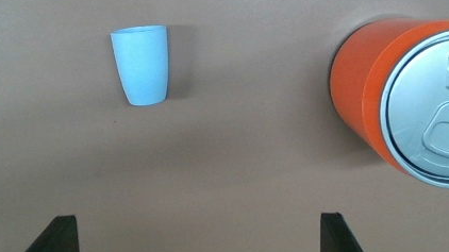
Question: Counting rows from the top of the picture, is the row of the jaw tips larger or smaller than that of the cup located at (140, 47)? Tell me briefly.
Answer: The row number is larger for the jaw tips.

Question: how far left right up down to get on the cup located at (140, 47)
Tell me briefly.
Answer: Correction is 10.2 cm left and 4.6 cm up.

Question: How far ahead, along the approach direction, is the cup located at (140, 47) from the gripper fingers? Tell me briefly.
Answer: Around 40.1 cm forward.

